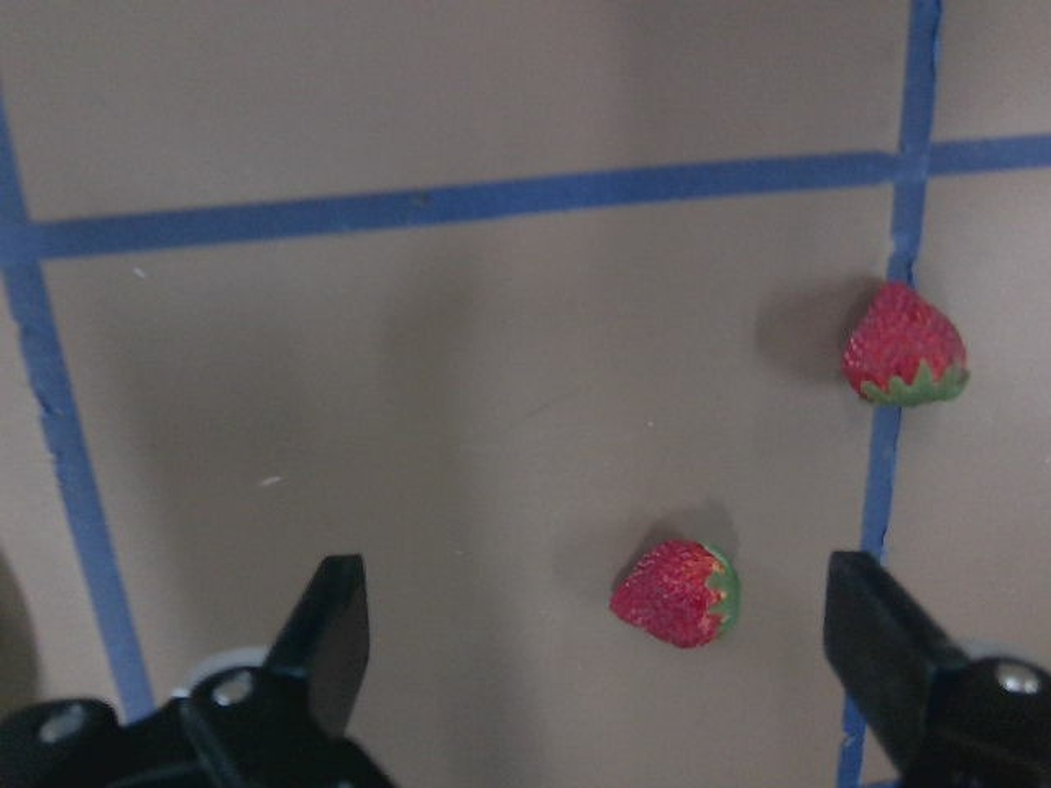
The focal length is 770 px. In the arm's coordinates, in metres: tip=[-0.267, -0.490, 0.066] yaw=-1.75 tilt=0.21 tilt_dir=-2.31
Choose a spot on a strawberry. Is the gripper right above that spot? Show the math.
Strawberry: at (907, 353)
Where the gripper would land: (539, 449)
Offset right in the picture ≈ 0.096 m
Offset up in the picture ≈ 0.030 m
Picture right, in the arm's axes = (cos(yaw), sin(yaw)) = (cos(-1.75), sin(-1.75)) = (-0.178, -0.984)
Picture up, in the arm's axes = (-sin(yaw), cos(yaw)) = (0.984, -0.178)
Move = offset right · picture right + offset up · picture up = 0.096 · (-0.178, -0.984) + 0.030 · (0.984, -0.178) = (0.012, -0.100) m
Target = tip + move = (-0.267, -0.490) + (0.012, -0.100) = (-0.255, -0.590) m
Length of the move = √(0.012² + (-0.100)²) = 0.101 m
Lined up (within 0.02 m)? 0.101 ≥ 0.02, so no
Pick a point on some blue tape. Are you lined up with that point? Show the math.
Blue tape: at (23, 278)
Where the gripper would land: (539, 449)
Offset right in the picture ≈ -0.128 m
Offset up in the picture ≈ 0.057 m
Picture right, in the arm's axes = (cos(yaw), sin(yaw)) = (cos(-1.75), sin(-1.75)) = (-0.178, -0.984)
Picture up, in the arm's axes = (-sin(yaw), cos(yaw)) = (0.984, -0.178)
Move = offset right · picture right + offset up · picture up = -0.128 · (-0.178, -0.984) + 0.057 · (0.984, -0.178) = (0.079, 0.116) m
Target = tip + move = (-0.267, -0.490) + (0.079, 0.116) = (-0.188, -0.374) m
Length of the move = √(0.079² + 0.116²) = 0.140 m
Lined up (within 0.02 m)? 0.140 ≥ 0.02, so no
